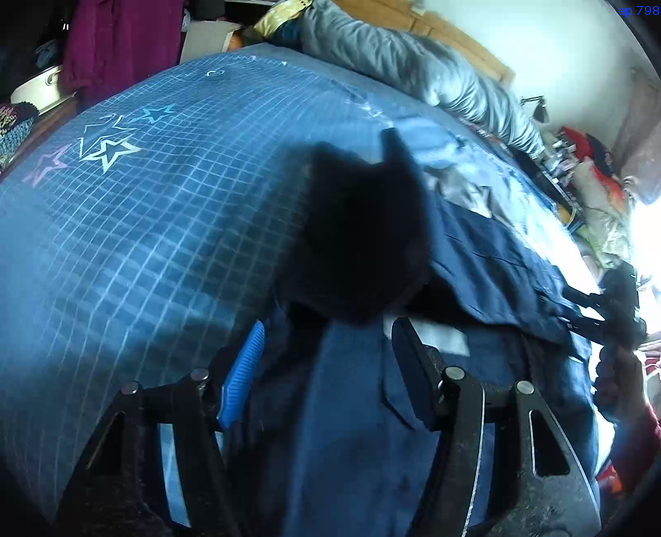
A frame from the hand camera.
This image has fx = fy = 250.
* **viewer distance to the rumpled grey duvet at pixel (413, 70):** 0.696 m.
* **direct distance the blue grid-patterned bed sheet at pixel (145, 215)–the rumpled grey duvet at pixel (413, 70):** 0.973 m.
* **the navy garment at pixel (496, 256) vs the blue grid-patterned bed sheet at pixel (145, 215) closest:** The blue grid-patterned bed sheet.
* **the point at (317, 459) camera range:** 0.110 m.
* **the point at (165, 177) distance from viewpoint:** 0.192 m.
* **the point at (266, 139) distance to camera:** 0.280 m.
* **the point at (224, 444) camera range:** 0.107 m.
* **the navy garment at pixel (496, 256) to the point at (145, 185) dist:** 0.361 m.
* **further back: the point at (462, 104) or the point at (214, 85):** The point at (462, 104).
